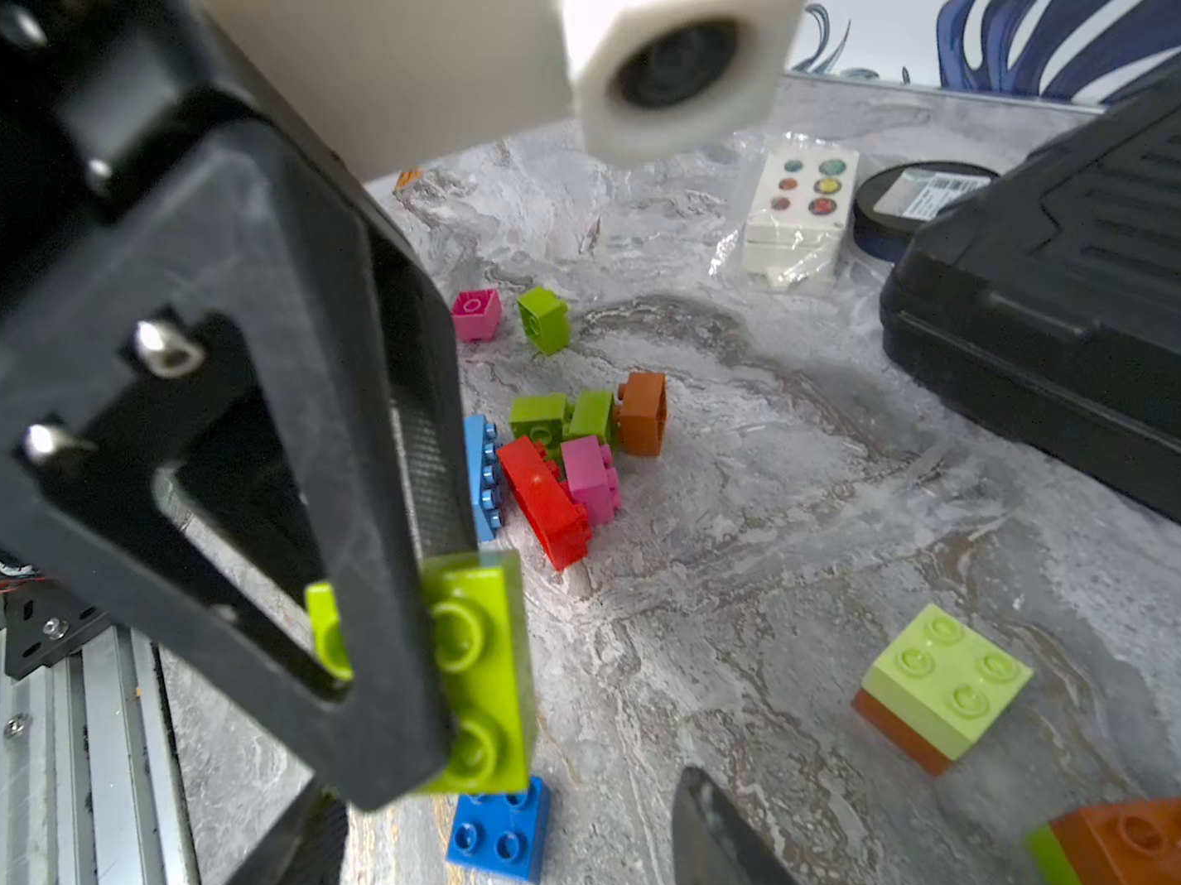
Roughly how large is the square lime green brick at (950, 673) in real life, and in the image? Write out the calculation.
Physical size ≈ 3.6 cm
Edge pixels: (908, 724), (981, 636)
Size in pixels = √((981 − 908)² + (724 − 636)²) = 114 px
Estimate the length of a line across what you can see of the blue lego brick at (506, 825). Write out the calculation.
Physical size ≈ 3.4 cm
Edge pixels: (455, 817), (545, 832)
Size in pixels = √((545 − 455)² + (832 − 817)²) = 91 px
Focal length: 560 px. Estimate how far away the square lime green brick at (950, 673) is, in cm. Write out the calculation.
Distance = focal length × physical size / size in pixels = 560 × 3.6 / 114 = 17.7 cm
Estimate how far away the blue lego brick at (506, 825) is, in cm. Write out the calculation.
Distance = focal length × physical size / size in pixels = 560 × 3.4 / 91 = 20.9 cm
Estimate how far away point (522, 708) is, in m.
0.088
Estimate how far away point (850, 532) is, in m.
0.257
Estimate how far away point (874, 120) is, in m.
0.476
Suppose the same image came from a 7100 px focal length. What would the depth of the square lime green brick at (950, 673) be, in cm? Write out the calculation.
Distance = focal length × physical size / size in pixels = 7100 × 3.6 / 114 = 224.2 cm
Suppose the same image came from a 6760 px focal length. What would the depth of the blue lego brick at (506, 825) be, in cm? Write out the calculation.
Distance = focal length × physical size / size in pixels = 6760 × 3.4 / 91 = 252.6 cm
